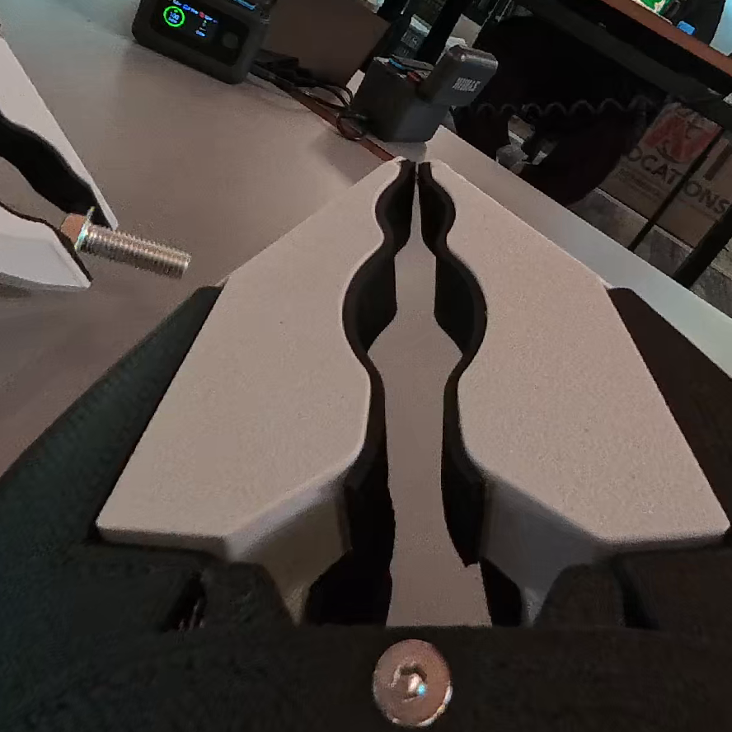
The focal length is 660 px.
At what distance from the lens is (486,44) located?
183.9 cm

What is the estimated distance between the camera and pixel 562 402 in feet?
0.261

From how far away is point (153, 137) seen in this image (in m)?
0.324

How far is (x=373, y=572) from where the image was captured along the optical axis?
7.93 inches

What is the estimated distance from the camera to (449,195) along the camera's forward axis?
0.113 metres

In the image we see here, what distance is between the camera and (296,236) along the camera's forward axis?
0.353ft

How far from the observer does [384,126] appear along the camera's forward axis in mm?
471

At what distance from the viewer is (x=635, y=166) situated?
140.09 inches

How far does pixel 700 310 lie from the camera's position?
0.528 metres
